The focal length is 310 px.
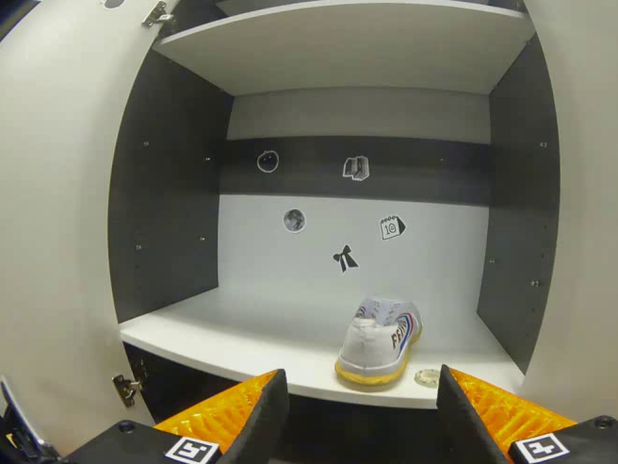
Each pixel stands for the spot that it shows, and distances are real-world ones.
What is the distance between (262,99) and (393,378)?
0.558 meters

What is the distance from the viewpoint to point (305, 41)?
0.326m

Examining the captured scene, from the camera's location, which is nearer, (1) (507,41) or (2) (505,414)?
(2) (505,414)

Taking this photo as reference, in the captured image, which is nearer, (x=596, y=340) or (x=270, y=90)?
(x=596, y=340)

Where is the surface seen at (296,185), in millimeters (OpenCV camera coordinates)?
(-24, -92, 521)

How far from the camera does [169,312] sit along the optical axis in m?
0.399

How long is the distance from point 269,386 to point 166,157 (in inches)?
15.63

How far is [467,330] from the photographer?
1.208 ft

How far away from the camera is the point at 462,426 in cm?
8.0

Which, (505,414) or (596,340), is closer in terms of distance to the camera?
(505,414)

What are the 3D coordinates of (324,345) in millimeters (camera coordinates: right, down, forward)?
(15, 154, 338)

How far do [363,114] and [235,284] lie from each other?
42.2 centimetres

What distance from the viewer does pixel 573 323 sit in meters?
0.136

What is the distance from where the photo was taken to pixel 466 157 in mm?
435

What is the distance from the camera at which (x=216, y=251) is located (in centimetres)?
56.5

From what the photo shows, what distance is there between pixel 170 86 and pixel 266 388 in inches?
17.76

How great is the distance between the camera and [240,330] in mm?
371

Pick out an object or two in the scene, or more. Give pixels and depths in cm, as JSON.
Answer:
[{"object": "white mid shelf", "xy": [227, 330], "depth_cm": 36.7}]
